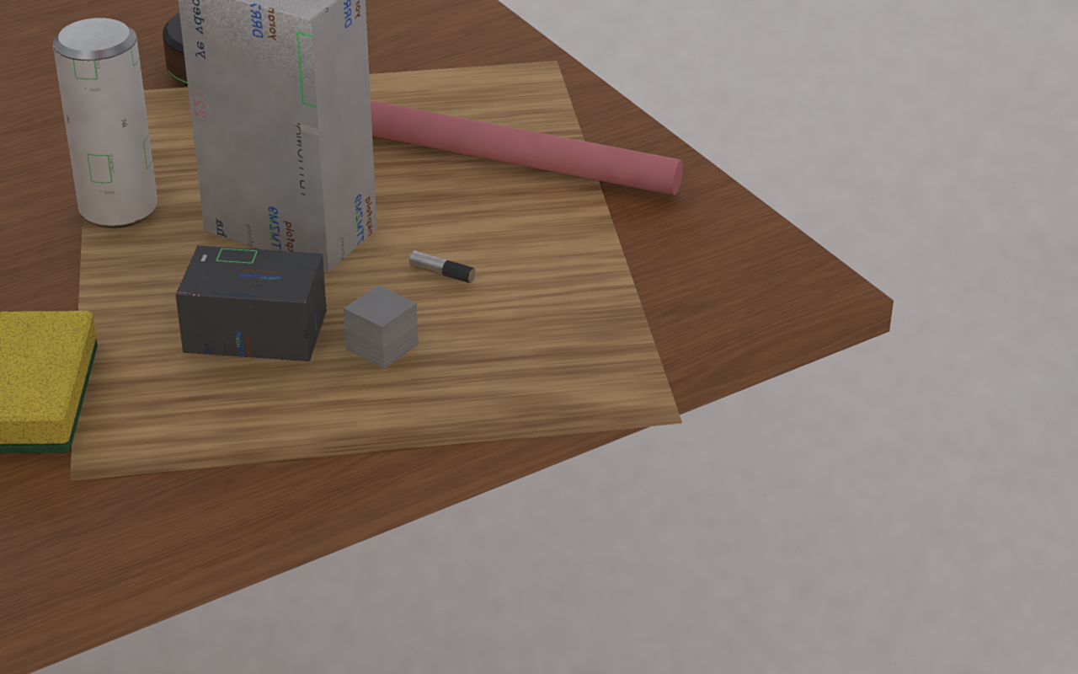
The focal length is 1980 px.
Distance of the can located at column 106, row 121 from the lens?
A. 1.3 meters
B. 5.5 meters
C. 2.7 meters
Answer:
A.
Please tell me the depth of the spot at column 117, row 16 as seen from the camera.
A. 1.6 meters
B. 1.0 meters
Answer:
A.
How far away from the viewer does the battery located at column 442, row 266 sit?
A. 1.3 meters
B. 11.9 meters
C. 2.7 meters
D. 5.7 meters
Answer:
A.
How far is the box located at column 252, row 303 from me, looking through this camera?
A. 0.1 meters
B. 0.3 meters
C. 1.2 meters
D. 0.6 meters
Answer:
C.
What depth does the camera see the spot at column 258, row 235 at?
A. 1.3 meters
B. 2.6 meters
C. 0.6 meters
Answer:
A.
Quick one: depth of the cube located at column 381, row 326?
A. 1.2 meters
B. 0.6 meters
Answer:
A.
